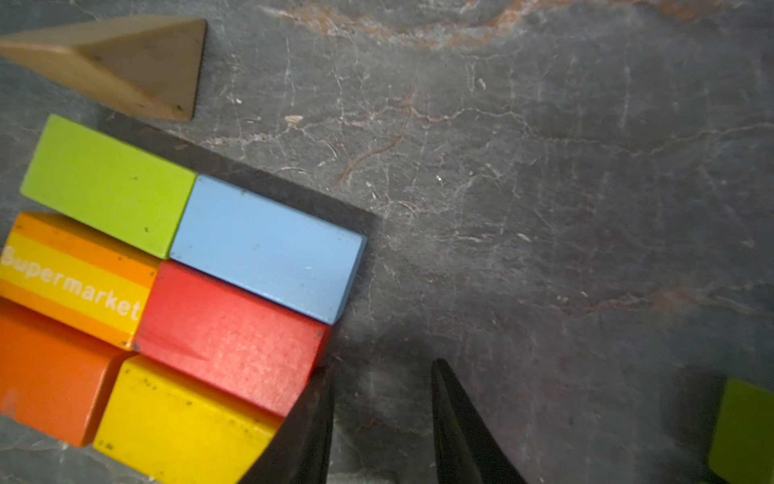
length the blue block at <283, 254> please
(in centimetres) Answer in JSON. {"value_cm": 6.1}
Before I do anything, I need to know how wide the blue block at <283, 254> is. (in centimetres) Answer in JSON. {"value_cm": 2.8}
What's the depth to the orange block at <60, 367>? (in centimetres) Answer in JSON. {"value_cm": 9.1}
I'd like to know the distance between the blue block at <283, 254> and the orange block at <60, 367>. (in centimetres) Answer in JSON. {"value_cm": 8.4}
